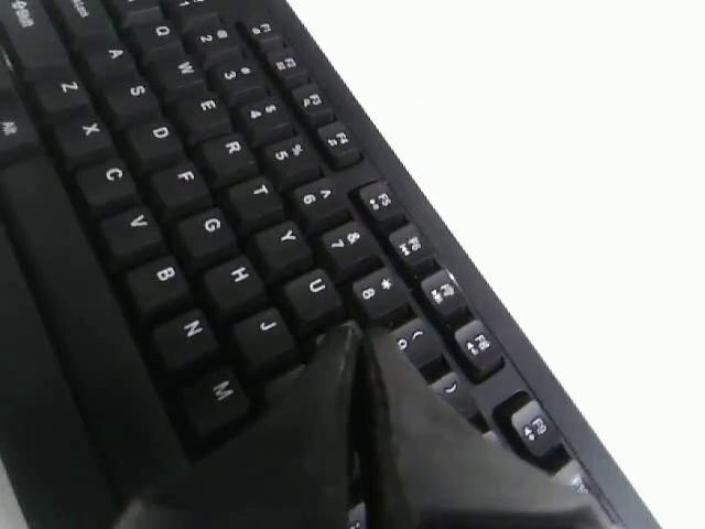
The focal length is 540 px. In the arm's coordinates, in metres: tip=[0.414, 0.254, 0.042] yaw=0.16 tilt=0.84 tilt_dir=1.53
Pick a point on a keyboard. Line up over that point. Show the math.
Keyboard: at (209, 208)
Where the gripper would land: (325, 420)
Error right in the image ≈ -0.039 m
Error up in the image ≈ 0.064 m
Image right, in the arm's axes = (cos(yaw), sin(yaw)) = (cos(0.16), sin(0.16)) = (0.987, 0.159)
Image up, in the arm's axes = (-sin(yaw), cos(yaw)) = (-0.159, 0.987)
Move = error right × image right + error up × image up = -0.039 × (0.987, 0.159) + 0.064 × (-0.159, 0.987) = (-0.049, 0.057) m
New position = tip + move = (0.414, 0.254) + (-0.049, 0.057) = (0.365, 0.311) m
Length of the move = √((-0.049)² + 0.057²) = 0.075 m
Lined up before the move (within 0.02 m)? 0.075 ≥ 0.02, so no
